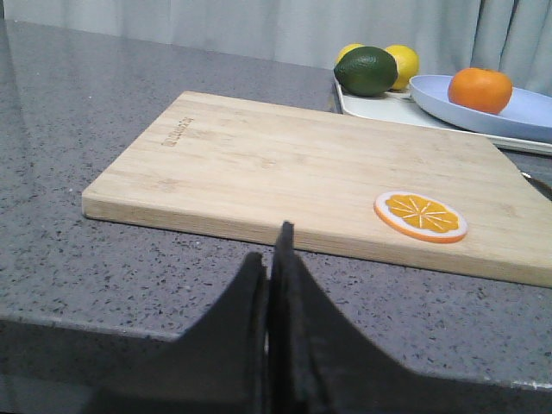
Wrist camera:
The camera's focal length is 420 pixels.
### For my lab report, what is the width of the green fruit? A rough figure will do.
72 millimeters.

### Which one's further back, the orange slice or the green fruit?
The green fruit.

